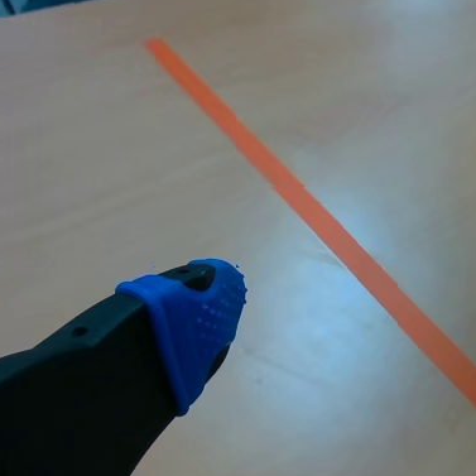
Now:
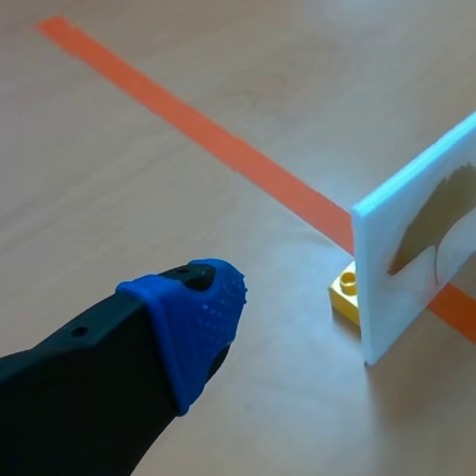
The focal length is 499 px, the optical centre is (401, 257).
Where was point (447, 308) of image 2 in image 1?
[420, 334]
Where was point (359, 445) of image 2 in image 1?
[332, 421]
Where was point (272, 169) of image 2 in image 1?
[307, 198]
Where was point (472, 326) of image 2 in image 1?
[436, 351]
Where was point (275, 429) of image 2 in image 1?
[273, 397]
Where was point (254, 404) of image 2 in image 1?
[260, 375]
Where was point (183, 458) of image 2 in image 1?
[201, 404]
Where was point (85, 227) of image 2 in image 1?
[155, 216]
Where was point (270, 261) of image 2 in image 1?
[292, 271]
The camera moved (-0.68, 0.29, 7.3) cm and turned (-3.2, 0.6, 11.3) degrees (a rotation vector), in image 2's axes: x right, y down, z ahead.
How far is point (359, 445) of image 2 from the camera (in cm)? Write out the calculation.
Match in image 1: (332, 421)
Lens distortion: small
Without the rotation = (332, 421) rotated by (3.2, -0.6, -11.3) degrees = (358, 402)
Parallax in y = 402 - 445 = -43 px
Pixels from centre = 402 - 257 = 145 px
Depth = (focal length * move down - pixels from centre * move ahead) / parallax = (499 * 0.29 - 145 * 7.3) / (-43) = (144.71 - 1058.5) / (-43) = -913.79 / (-43) = 21.3 cm
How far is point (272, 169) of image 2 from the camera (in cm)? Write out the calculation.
Match in image 1: (307, 198)
Lens distortion: small
Without the rotation = (307, 198) rotated by (3.2, -0.6, -11.3) degrees = (288, 190)
Parallax in y = 190 - 169 = 21 px
Pixels from centre = 190 - 257 = -67 px
Depth = (focal length * move down - pixels from centre * move ahead) / parallax = (499 * 0.29 - (-67) * 7.3) / 21 = (144.71 - (-489.1)) / 21 = 633.81 / 21 = 30.2 cm
